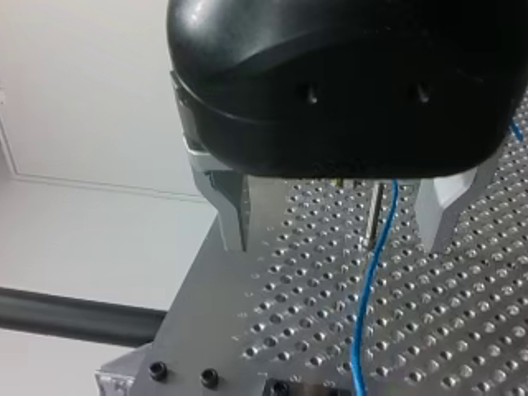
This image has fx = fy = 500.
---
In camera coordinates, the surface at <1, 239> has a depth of 1.47 m.
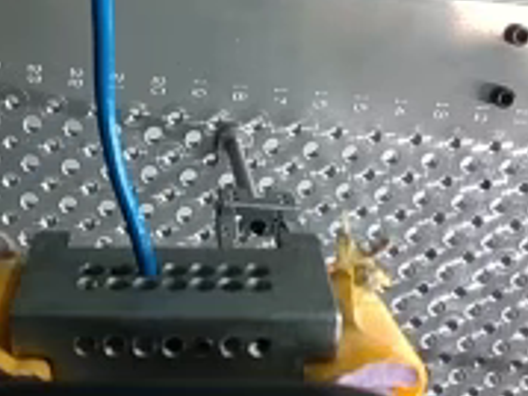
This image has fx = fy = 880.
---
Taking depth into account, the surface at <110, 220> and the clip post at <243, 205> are 0.13 m apart.
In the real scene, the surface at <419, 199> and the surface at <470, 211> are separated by 0.03 m, point to point.
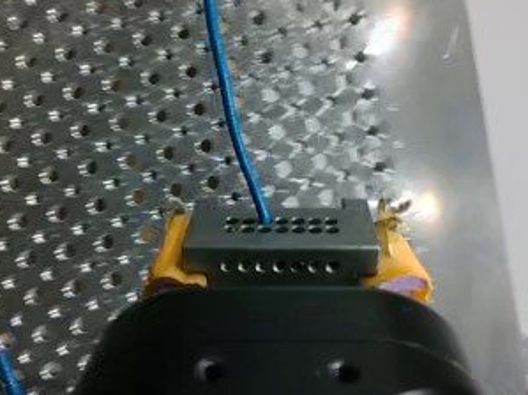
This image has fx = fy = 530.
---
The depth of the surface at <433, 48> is 0.29 m.
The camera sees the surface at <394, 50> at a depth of 0.29 m.
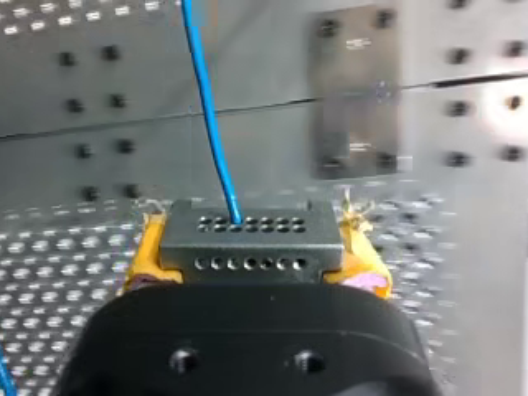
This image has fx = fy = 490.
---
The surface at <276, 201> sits 0.33 m from the camera.
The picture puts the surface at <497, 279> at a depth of 0.32 m.
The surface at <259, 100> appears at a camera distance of 0.32 m.
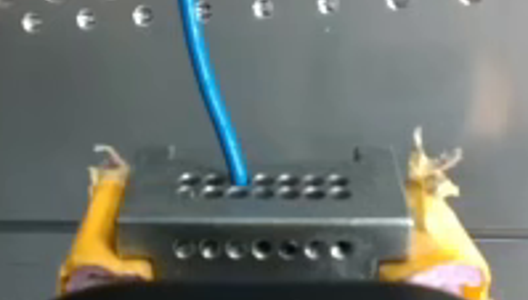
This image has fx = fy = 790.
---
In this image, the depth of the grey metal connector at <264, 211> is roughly 0.11 m.
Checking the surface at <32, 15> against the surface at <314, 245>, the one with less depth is the surface at <314, 245>.
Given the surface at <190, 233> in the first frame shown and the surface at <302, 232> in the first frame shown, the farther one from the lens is the surface at <190, 233> in the first frame shown.
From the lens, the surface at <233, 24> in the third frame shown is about 0.29 m away.
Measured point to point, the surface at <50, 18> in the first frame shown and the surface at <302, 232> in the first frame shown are 1.26 m apart.
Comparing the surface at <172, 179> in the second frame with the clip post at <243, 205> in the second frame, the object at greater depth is the surface at <172, 179> in the second frame.
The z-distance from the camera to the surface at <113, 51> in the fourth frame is 0.32 m.
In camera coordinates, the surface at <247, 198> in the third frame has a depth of 0.29 m.
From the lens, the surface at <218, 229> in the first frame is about 0.41 m away.
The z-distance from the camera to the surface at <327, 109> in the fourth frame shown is 0.31 m.
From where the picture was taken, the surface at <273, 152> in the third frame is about 0.29 m away.
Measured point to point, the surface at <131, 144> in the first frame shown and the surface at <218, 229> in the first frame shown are 1.24 m apart.
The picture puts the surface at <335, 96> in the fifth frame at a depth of 0.24 m.
